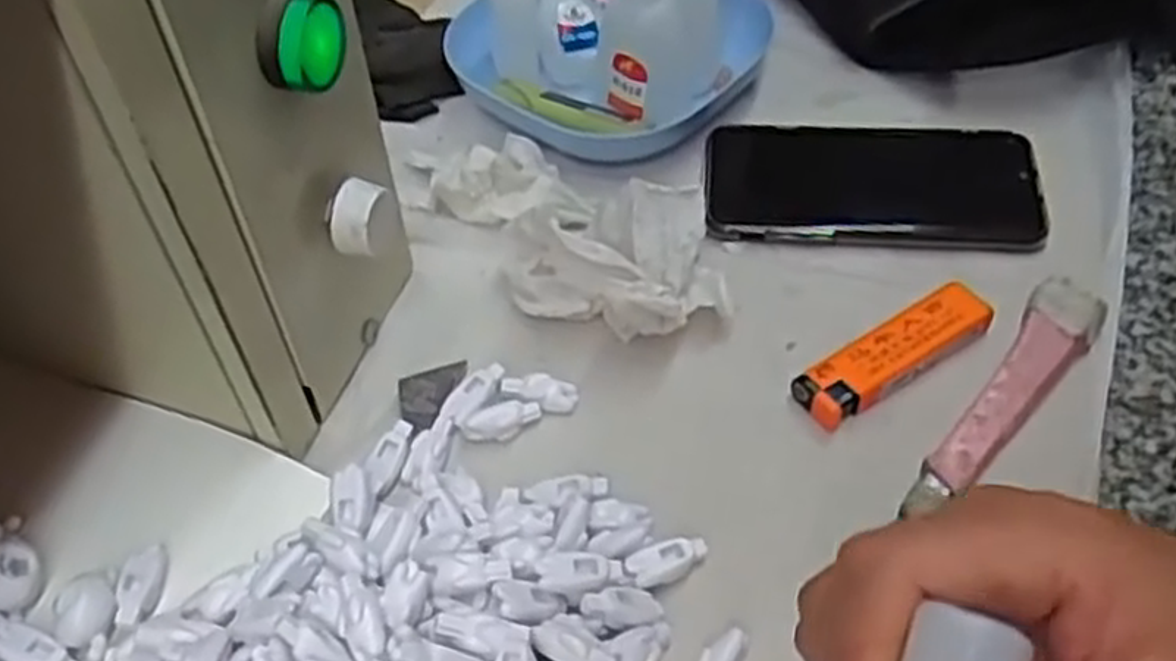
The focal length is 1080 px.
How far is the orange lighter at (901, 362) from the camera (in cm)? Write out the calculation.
Edges: (804, 410), (981, 298)
Actual size across the view ≈ 7.8 cm
Apparent size = sqrt((981 - 804)^2 + (410 - 298)^2) = 209 px
Distance = focal length * actual size / apparent size = 1080 * 7.8 / 209 = 40.3 cm
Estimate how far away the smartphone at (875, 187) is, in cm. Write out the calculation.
Edges: (704, 180), (1042, 193)
Actual size across the view ≈ 14.5 cm
Apparent size = sqrt((1042 - 704)^2 + (193 - 180)^2) = 338 px
Distance = focal length * actual size / apparent size = 1080 * 14.5 / 338 = 46.3 cm
